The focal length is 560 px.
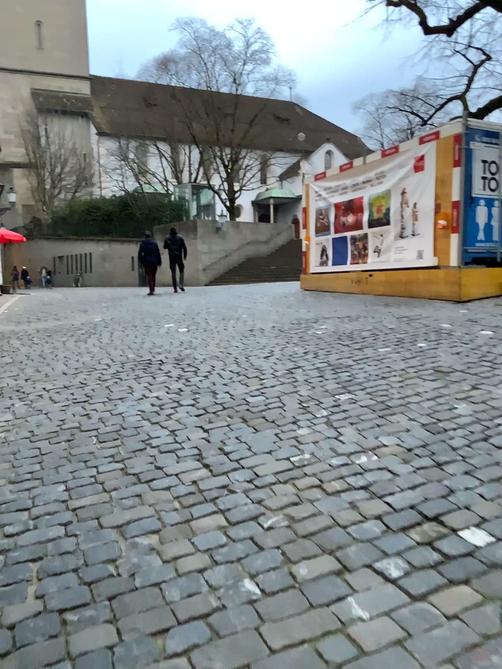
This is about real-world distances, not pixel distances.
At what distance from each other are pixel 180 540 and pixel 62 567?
1.56ft

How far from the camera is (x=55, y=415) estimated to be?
416 cm

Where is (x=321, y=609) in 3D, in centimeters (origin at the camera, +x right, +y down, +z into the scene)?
(25, 97, 191)

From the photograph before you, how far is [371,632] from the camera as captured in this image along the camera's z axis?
5.86ft

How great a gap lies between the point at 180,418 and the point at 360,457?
141cm

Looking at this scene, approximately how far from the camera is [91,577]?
213 centimetres

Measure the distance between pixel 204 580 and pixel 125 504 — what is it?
0.75 m

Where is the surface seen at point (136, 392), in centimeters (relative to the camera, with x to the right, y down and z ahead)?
(-96, 55, 467)

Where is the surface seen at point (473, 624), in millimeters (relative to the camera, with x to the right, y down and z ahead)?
(726, 967, 1805)

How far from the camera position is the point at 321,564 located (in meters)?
2.17

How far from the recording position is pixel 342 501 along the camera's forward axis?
264 cm

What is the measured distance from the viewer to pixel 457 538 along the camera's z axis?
7.52ft

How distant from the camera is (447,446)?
3.20 metres

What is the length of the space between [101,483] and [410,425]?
6.30 ft

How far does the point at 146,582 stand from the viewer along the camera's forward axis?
2086 millimetres

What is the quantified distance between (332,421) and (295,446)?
0.50 metres

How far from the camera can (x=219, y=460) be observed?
319cm
